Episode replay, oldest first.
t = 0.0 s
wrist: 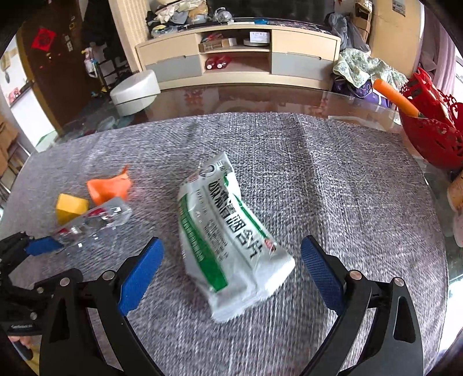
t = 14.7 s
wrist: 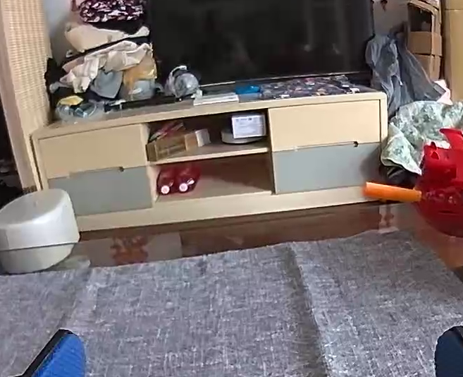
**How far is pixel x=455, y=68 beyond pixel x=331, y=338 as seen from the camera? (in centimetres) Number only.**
134.8

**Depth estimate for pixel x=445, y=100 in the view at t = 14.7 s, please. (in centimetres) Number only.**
176.7

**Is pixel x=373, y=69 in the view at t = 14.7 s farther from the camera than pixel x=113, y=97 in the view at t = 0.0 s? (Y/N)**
Y

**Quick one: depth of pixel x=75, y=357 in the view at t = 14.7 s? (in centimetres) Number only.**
10.2

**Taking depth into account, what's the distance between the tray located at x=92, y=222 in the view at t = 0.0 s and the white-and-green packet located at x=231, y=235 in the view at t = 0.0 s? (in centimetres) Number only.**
13.3

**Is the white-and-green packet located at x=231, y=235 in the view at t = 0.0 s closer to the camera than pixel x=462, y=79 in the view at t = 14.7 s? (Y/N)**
Y

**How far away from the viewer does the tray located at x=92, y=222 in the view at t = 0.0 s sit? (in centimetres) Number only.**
13.0

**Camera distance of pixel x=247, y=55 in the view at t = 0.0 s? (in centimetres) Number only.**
118.2

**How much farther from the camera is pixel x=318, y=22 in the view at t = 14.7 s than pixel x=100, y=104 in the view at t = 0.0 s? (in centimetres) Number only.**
60.6

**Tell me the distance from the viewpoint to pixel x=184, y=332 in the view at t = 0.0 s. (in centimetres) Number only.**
9.4

